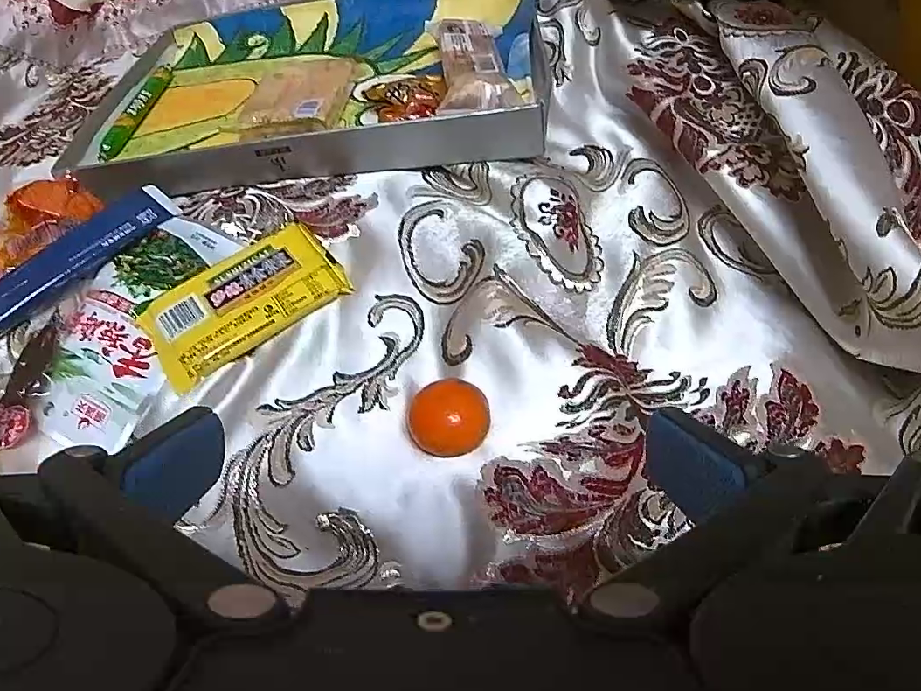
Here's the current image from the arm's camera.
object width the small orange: 3.6 centimeters
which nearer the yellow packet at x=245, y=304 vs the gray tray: the yellow packet
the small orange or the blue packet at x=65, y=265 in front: the small orange
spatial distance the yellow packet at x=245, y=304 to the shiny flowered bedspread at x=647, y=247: 21.9 centimeters
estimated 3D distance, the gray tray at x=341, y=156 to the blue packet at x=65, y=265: 18.3 centimeters
